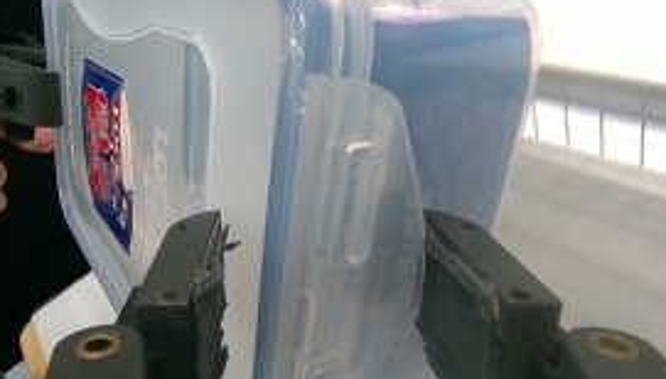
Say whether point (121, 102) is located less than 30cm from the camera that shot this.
yep
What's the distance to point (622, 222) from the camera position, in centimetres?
~35.4cm
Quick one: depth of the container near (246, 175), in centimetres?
~10.5cm
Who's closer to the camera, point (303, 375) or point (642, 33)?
point (303, 375)
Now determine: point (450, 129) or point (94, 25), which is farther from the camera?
point (94, 25)
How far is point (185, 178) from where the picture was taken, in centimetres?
~15.0cm
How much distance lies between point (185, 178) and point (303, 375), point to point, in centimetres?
~7.4cm
